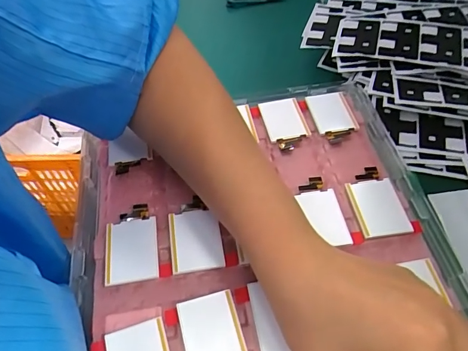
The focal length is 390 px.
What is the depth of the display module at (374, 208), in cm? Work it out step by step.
Edges: (368, 180), (390, 235)
True span: about 4.5 cm
Span in pixels = sqrt((390 - 368)^2 + (235 - 180)^2) = 59 px
Depth = focal length * true span / span in pixels = 390 * 4.5 / 59 = 29.7 cm
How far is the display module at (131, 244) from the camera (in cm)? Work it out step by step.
Edges: (132, 205), (132, 282)
True span: about 5.3 cm
Span in pixels = 282 - 205 = 77 px
Depth = focal length * true span / span in pixels = 390 * 5.3 / 77 = 26.8 cm
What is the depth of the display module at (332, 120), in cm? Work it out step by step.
Edges: (315, 95), (336, 140)
True span: about 4.5 cm
Span in pixels = sqrt((336 - 315)^2 + (140 - 95)^2) = 50 px
Depth = focal length * true span / span in pixels = 390 * 4.5 / 50 = 35.1 cm
